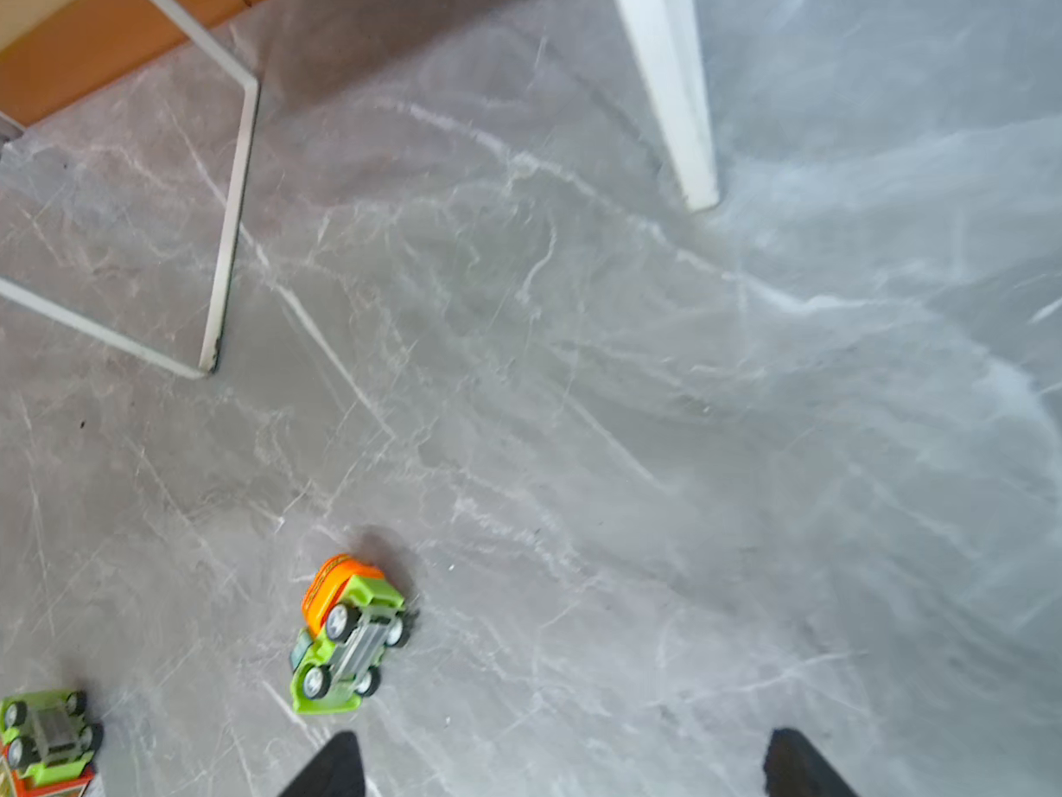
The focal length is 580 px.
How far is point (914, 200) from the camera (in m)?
0.201
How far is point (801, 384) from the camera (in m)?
0.199
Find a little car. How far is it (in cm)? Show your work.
Position in the image: (51, 740)
Endpoints: (41, 691), (62, 781)
Size in pixels = √((62 − 41)² + (781 − 691)²) = 92 px
Real size ≈ 4.5 cm
Distance from the camera = focal length × real size / size in pixels = 580 × 4.5 / 92 = 28.4 cm
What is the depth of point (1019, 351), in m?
0.176
